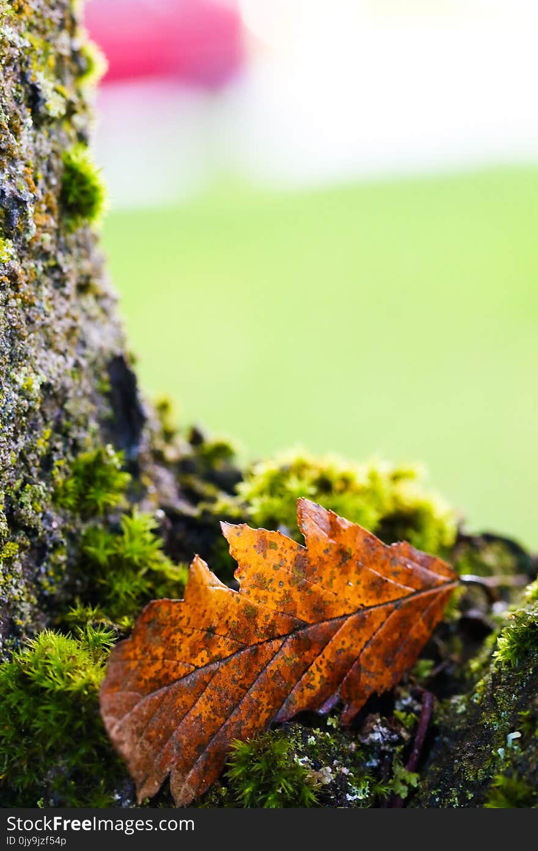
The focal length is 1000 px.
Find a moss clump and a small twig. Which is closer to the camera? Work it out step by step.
Moss clump: pixel (350, 498), depth ≈ 23.6 cm
Small twig: pixel (417, 741), depth ≈ 19.1 cm
Comparison: 19.1 < 23.6
Closer: small twig
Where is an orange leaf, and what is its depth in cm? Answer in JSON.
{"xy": [266, 645], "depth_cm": 18.3}
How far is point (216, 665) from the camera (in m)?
0.179
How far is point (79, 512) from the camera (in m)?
0.212
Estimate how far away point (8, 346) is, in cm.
19.1
